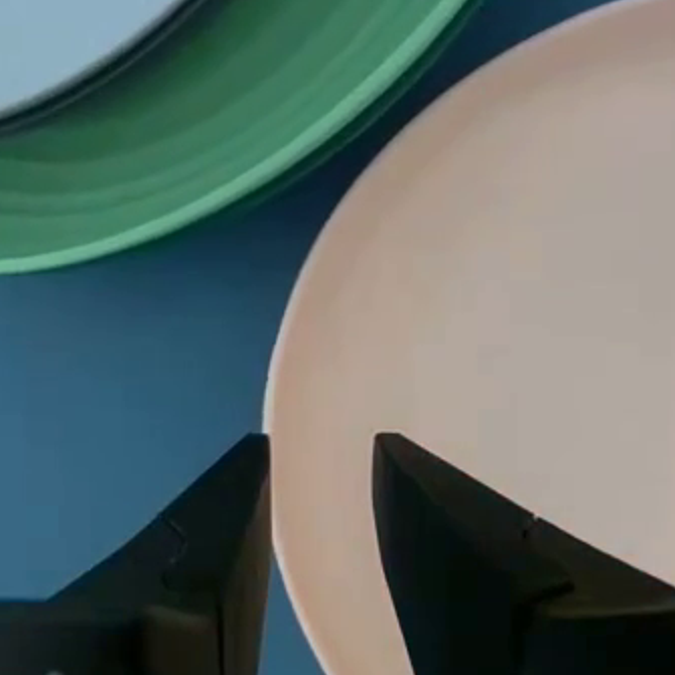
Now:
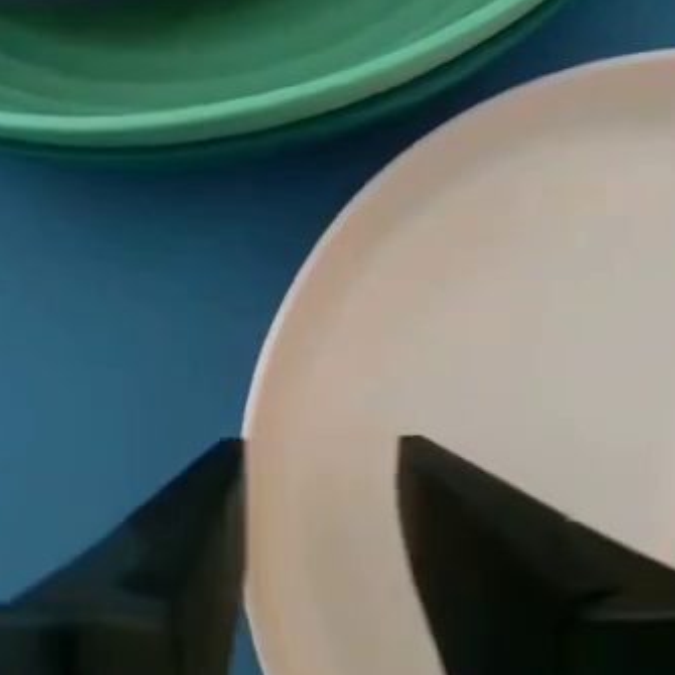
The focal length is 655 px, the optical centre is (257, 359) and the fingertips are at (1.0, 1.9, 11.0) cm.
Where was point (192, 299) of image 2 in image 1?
[203, 347]
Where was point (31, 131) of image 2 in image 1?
[39, 267]
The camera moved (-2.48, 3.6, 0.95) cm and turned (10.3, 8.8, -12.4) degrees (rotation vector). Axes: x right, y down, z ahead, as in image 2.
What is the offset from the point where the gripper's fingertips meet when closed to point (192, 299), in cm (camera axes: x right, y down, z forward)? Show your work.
Same point in image 1: (203, 347)
Lens distortion: small
Without the rotation = (203, 347) rotated by (-10.3, -8.8, 12.4) degrees = (90, 443)
Disparity in y = 443 - 299 = 144 px
Pixels from centre = 443 - 359 = 84 px
Depth = (focal length * move down - pixels from centre * move ahead) / disparity = (655 * 3.6 - 84 * 0.95) / 144 = (2358 - 79.8) / 144 = 2278.2 / 144 = 15.8 cm
Right of the camera = (x - centre x) * depth / focal length = (192 - 257) * 15.8 / 655 = -1.6 cm
Down from the camera = (y - centre y) * depth / focal length = (299 - 359) * 15.8 / 655 = -1.4 cm
From the fingertips = (right, down, depth) - fingertips = (-1.6, -1.4, 15.8) - (1.0, 1.9, 11.0) = (-2.6, -3.3, 4.8) cm
Is that point where the fingertips would close? no
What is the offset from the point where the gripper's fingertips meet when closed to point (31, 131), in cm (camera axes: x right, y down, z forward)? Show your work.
Same point in image 1: (39, 267)
Lens distortion: small
Without the rotation = (39, 267) rotated by (-10.3, -8.8, 12.4) degrees = (-61, 325)
Disparity in y = 325 - 131 = 194 px
Pixels from centre = 325 - 359 = -34 px
Depth = (focal length * move down - pixels from centre * move ahead) / disparity = (655 * 3.6 - (-34) * 0.95) / 194 = (2358 - (-32.3)) / 194 = 2390.3 / 194 = 12.3 cm
Right of the camera = (x - centre x) * depth / focal length = (31 - 257) * 12.3 / 655 = -4.2 cm
Down from the camera = (y - centre y) * depth / focal length = (131 - 359) * 12.3 / 655 = -4.3 cm
From the fingertips = (right, down, depth) - fingertips = (-4.2, -4.3, 12.3) - (1.0, 1.9, 11.0) = (-5.2, -6.2, 1.3) cm
Is that point where the fingertips would close? no
